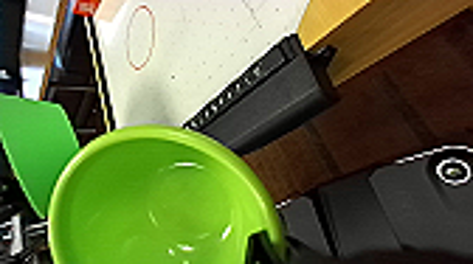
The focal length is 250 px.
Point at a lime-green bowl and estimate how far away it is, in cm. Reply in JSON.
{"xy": [161, 200], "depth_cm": 17.3}
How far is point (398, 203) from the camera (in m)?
0.61
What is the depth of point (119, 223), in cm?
16.6
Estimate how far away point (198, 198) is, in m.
0.17
